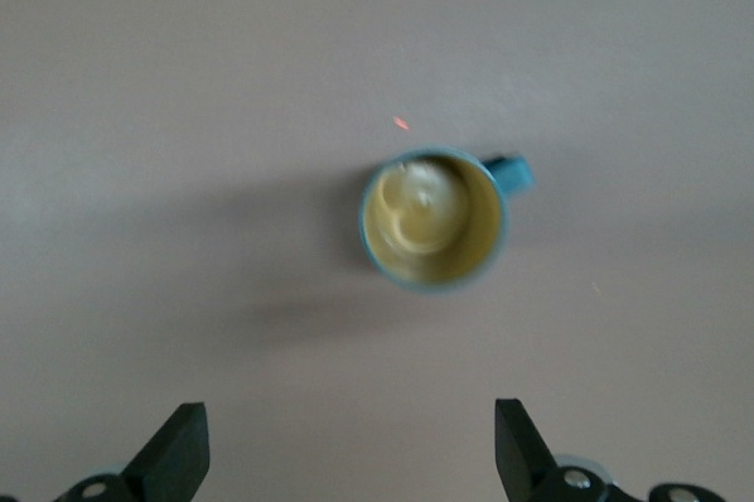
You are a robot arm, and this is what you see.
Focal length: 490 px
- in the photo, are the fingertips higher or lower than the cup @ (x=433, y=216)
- Lower
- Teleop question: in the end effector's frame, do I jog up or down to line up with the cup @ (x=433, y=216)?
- Up
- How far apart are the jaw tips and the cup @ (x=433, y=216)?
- 21.6 centimeters
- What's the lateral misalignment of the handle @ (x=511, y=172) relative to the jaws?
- 10.2 centimeters to the right
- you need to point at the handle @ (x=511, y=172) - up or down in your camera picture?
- Up
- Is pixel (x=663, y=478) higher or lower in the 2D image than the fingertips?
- Lower
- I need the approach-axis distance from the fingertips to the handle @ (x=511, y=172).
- 19.0 centimeters
